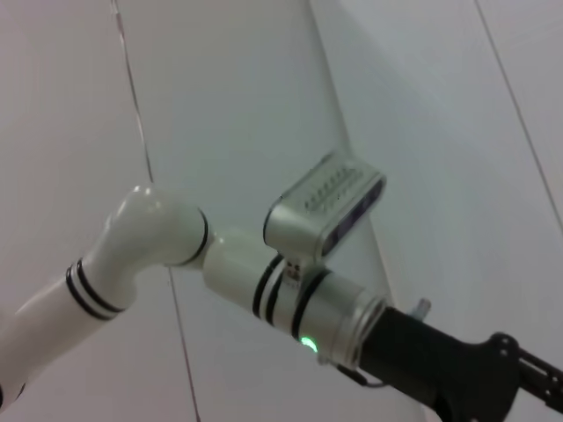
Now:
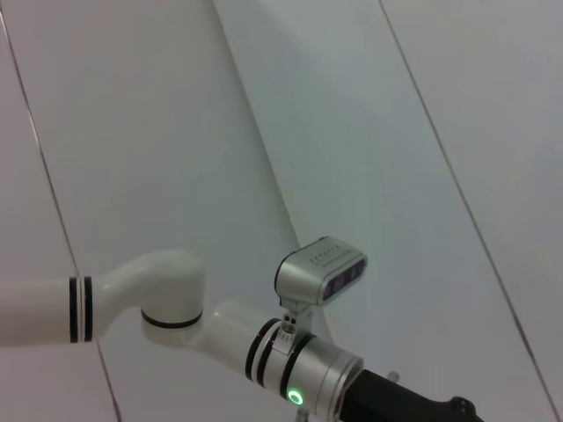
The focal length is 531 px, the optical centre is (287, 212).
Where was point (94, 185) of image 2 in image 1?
[194, 198]
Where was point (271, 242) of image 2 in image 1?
[356, 267]
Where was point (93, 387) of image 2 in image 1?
[176, 392]
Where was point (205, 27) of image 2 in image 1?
[309, 51]
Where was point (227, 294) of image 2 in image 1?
hidden
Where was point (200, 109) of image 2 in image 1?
[297, 131]
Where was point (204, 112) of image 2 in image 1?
[301, 133]
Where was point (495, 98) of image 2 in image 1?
out of view
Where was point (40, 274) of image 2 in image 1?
[139, 279]
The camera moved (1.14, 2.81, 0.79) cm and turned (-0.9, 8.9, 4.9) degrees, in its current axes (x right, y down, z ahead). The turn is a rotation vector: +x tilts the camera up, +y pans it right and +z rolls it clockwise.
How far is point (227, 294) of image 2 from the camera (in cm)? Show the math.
Same point in image 1: hidden, so can't triangulate
Depth ~ 94.7 cm
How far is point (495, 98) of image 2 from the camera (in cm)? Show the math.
Same point in image 1: out of view, so can't triangulate
Depth ~ 60.5 cm
